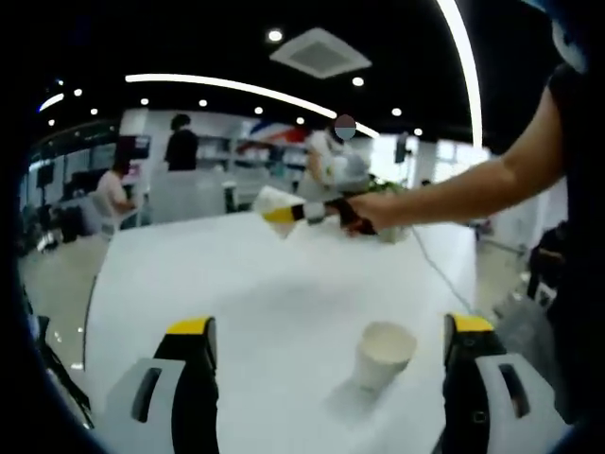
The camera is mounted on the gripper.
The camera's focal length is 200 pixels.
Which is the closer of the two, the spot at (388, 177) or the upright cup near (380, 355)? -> the upright cup near (380, 355)
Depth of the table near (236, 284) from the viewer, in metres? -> 0.450 metres
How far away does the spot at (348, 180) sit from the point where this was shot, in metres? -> 0.325 metres
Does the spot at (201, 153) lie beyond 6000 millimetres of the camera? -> nope
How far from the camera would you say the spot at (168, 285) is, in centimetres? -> 37.5 centimetres
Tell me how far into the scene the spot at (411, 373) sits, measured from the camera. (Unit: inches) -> 9.8 inches
